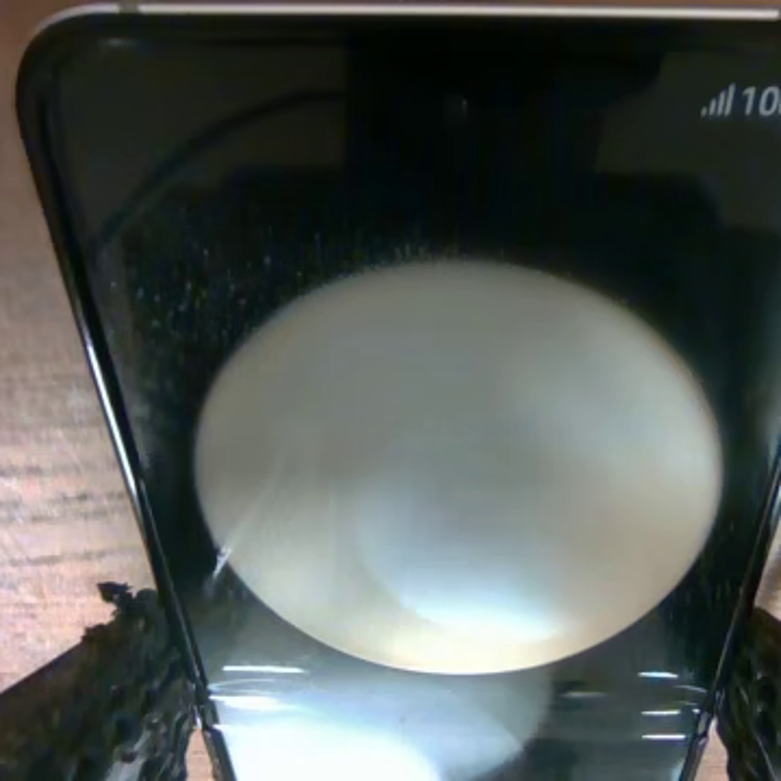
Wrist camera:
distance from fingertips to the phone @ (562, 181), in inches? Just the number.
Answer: 2.5
